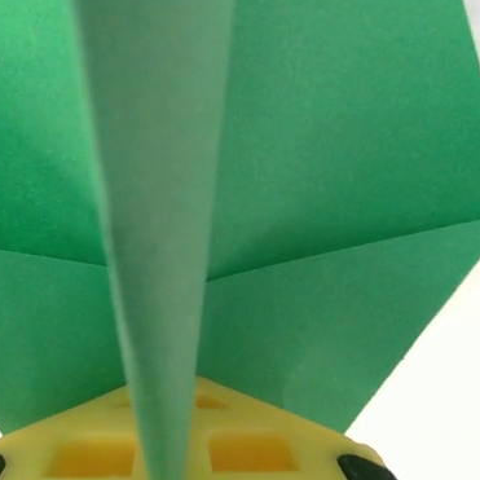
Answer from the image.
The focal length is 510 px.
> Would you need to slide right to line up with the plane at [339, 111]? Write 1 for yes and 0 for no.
1
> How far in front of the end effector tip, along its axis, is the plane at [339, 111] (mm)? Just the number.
15
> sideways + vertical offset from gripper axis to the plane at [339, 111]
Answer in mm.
right: 28; up: 50
